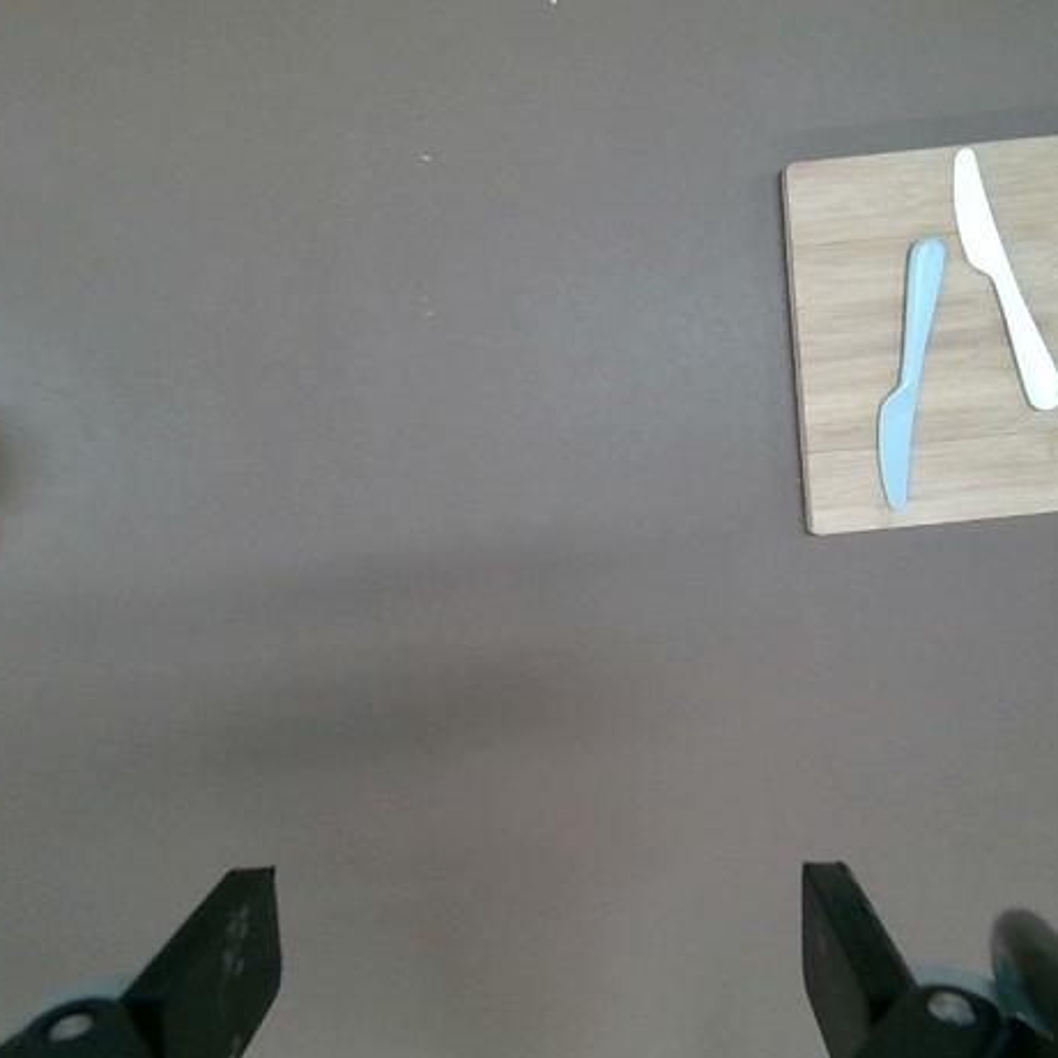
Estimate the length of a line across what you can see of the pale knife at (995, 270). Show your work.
Real size ~ 17.0 cm
Endpoints: (955, 164), (1049, 409)
Size in pixels = sqrt((1049 - 955)**2 + (409 - 164)**2) = 262 px
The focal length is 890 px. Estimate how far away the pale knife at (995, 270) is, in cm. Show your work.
Depth = focal length * real size / size in pixels = 890 * 17.0 / 262 = 57.7 cm
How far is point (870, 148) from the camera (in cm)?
57.4
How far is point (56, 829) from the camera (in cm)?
63.2
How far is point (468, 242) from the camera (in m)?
0.579
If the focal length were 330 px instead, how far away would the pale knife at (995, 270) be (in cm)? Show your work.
Depth = focal length * real size / size in pixels = 330 * 17.0 / 262 = 21.4 cm
